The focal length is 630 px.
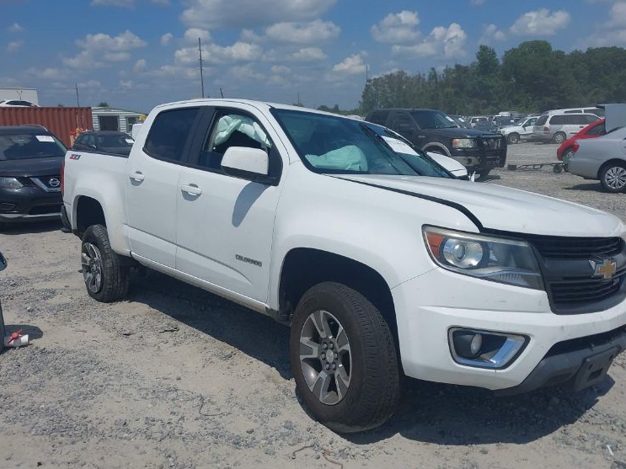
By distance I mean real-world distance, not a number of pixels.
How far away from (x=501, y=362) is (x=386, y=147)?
2.24m

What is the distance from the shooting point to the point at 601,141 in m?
13.6

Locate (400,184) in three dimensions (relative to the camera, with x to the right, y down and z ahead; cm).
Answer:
(54, -31, 392)

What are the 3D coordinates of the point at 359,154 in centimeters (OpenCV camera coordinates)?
(34, -58, 460)

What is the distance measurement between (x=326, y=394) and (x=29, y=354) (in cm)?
266

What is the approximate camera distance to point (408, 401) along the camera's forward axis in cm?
416

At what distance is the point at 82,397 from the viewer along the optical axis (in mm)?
4200

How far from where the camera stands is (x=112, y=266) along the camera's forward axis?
6.00 metres

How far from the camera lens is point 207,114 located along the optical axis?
5013mm

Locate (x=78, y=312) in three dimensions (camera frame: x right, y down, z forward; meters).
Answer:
(-2.27, 0.76, 6.05)

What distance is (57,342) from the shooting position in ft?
17.3

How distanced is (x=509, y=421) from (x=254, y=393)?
5.46 feet

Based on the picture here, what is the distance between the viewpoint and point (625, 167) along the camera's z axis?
13223 millimetres

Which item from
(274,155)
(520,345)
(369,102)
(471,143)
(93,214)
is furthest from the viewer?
(369,102)

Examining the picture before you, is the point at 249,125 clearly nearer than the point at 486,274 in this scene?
No

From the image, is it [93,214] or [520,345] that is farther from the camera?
[93,214]

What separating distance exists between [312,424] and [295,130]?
78.7 inches

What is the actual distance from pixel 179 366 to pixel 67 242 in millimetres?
5860

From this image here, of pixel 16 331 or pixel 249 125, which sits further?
pixel 16 331

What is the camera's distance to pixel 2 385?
4.41 m

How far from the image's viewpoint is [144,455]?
3.50 meters

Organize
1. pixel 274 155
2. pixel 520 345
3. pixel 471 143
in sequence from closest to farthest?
pixel 520 345 → pixel 274 155 → pixel 471 143

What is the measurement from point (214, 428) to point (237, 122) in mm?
2235
